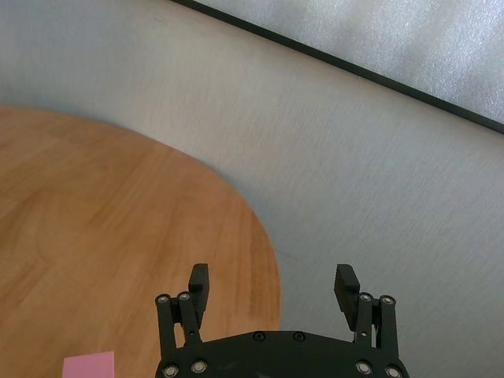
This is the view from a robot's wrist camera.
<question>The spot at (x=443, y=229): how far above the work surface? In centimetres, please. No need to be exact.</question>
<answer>6 cm</answer>
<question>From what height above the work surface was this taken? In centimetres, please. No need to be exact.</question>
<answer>25 cm</answer>
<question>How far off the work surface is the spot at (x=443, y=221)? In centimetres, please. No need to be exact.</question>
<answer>8 cm</answer>
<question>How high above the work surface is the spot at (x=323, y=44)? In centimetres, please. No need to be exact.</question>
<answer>26 cm</answer>
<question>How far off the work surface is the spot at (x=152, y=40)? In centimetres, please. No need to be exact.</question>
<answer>17 cm</answer>
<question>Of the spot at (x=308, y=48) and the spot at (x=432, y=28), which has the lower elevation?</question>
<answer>the spot at (x=308, y=48)</answer>
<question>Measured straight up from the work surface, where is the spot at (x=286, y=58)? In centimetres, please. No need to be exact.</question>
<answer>22 cm</answer>
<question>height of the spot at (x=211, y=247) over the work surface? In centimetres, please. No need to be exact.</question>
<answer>0 cm</answer>
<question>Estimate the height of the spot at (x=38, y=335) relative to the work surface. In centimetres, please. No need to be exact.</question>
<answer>0 cm</answer>
